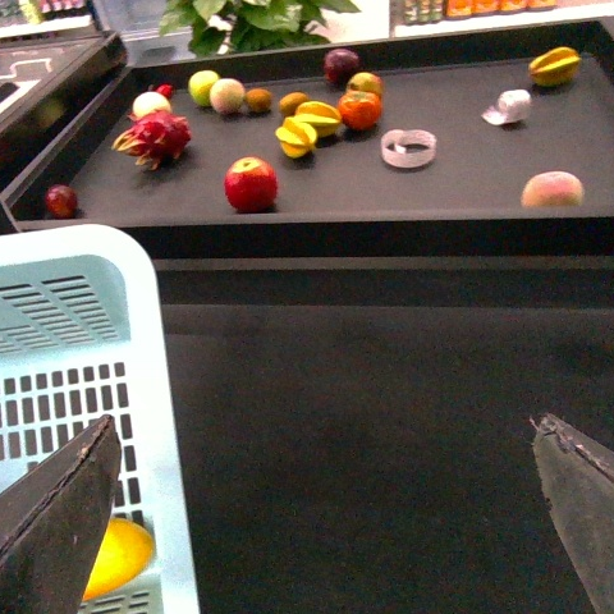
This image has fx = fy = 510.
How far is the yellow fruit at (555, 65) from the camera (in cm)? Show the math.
True size ≈ 6.9 cm
Opposite edges: (548, 51), (563, 82)
Apparent size = √((563 - 548)² + (82 - 51)²) = 34 px
Depth = focal length · true size / apparent size = 510 · 6.9 / 34 = 103.5 cm
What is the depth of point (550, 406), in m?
0.550
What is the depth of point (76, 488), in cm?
8.2
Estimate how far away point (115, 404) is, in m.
0.440
